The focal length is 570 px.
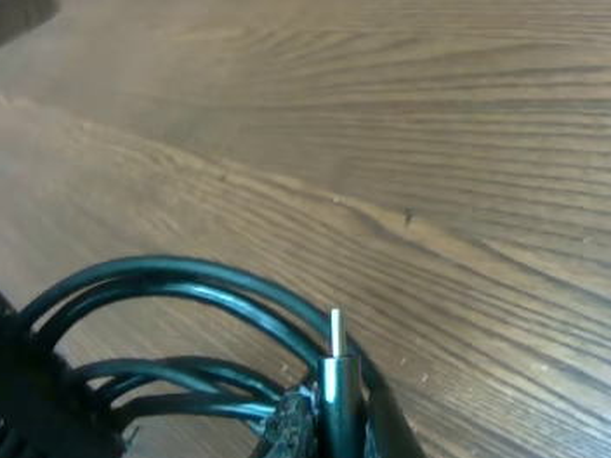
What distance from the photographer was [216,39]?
0.50 meters

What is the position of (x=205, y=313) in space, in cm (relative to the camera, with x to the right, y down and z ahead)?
(-5.5, 4.7, 32.4)

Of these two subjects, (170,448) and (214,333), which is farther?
(214,333)

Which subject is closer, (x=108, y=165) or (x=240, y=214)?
(x=240, y=214)

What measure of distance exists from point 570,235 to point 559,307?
1.29 inches

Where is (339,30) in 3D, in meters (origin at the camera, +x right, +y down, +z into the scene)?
(0.025, -0.143, 0.401)

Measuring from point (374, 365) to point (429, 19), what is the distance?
0.23 meters

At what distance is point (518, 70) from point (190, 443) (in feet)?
0.83

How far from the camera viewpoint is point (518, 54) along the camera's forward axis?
0.29 meters

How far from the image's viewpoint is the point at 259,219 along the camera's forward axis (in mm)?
341

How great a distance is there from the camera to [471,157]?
0.911 feet

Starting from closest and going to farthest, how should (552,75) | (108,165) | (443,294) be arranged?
1. (443,294)
2. (552,75)
3. (108,165)

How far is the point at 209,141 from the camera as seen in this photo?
41.6cm

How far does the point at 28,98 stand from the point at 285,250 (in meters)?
0.50

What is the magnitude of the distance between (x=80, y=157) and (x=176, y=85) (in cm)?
10.9

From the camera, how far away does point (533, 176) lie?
0.25 meters

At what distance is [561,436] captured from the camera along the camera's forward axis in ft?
0.63

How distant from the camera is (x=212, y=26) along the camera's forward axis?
1.685 feet

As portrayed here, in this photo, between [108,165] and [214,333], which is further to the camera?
[108,165]

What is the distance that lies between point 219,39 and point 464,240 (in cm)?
32.9

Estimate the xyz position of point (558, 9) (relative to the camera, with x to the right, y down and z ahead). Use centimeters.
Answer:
(14.0, -12.2, 29.6)

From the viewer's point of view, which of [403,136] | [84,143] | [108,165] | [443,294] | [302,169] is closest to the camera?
[443,294]

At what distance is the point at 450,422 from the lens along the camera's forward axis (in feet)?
0.71
